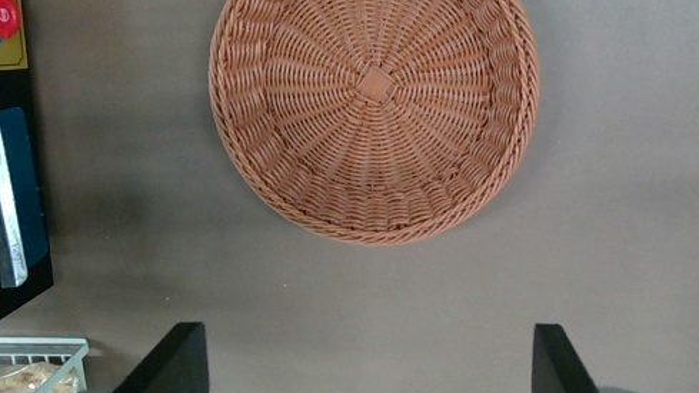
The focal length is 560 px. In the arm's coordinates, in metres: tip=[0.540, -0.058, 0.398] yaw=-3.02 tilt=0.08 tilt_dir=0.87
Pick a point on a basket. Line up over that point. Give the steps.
Basket: pixel (375, 65)
Spot straight below the gripper: (423, 122)
Error right in the picture ~ -0.045 m
Error up in the picture ~ 0.056 m
Picture right, in the arm's axes = (cos(yaw), sin(yaw)) = (cos(-3.02), sin(-3.02)) = (-0.993, -0.121)
Picture up, in the arm's axes = (-sin(yaw), cos(yaw)) = (0.121, -0.993)
Move = error right * picture right + error up * picture up = -0.045 * (-0.993, -0.121) + 0.056 * (0.121, -0.993) = (0.051, -0.050) m
New position = tip + move = (0.540, -0.058) + (0.051, -0.050) = (0.591, -0.108) m
Length of the move = sqrt(0.051**2 + (-0.050)**2) = 0.071 m
Lined up already (within 0.02 m)? 0.071 >= 0.02, so no
